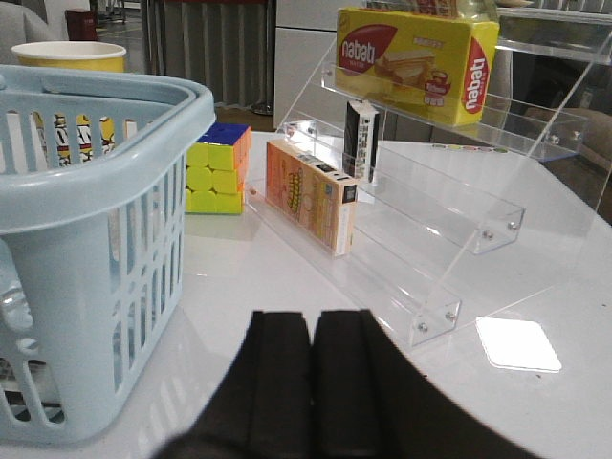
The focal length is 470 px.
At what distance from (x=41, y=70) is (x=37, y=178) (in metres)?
0.240

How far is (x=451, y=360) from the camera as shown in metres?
0.373

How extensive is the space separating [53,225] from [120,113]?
0.208m

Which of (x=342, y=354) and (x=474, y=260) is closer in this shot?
(x=342, y=354)

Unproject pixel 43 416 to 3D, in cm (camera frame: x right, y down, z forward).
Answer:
(-14.5, 11.0, 26.5)

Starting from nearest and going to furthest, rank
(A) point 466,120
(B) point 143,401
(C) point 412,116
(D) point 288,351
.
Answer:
(D) point 288,351, (B) point 143,401, (A) point 466,120, (C) point 412,116

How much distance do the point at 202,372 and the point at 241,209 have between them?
10.23 inches

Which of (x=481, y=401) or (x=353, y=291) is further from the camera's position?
(x=353, y=291)

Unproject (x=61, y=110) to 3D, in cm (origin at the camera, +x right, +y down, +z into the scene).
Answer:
(-18.9, -8.5, 37.2)

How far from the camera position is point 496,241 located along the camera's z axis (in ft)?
1.237

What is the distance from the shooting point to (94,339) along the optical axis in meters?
0.250

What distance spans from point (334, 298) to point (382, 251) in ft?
0.353

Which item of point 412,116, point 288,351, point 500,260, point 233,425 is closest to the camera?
point 233,425

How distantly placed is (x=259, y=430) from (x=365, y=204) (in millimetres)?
571

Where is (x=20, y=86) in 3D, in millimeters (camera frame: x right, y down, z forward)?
(-223, -104, 375)

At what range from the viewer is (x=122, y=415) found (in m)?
0.310

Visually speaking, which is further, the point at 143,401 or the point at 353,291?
the point at 353,291

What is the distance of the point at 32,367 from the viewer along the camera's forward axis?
0.250 metres

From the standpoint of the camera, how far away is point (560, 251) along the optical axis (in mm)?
545

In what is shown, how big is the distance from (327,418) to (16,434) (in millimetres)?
277

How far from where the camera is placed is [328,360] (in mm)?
92

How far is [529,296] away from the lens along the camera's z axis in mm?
459

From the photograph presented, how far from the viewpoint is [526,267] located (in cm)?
51.0
